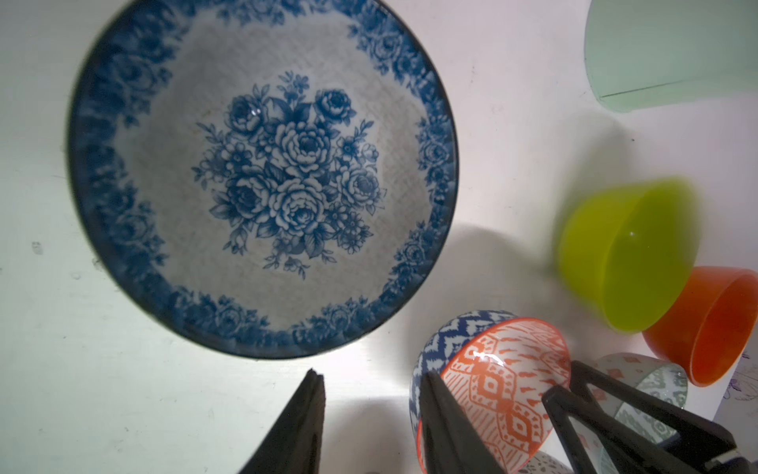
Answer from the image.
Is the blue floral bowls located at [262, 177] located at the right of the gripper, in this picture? nope
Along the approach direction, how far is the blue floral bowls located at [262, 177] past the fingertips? 0.053 metres
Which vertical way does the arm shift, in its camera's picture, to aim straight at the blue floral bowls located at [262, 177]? up
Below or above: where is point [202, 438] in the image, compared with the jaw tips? below
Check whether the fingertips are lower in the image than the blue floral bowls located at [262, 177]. yep
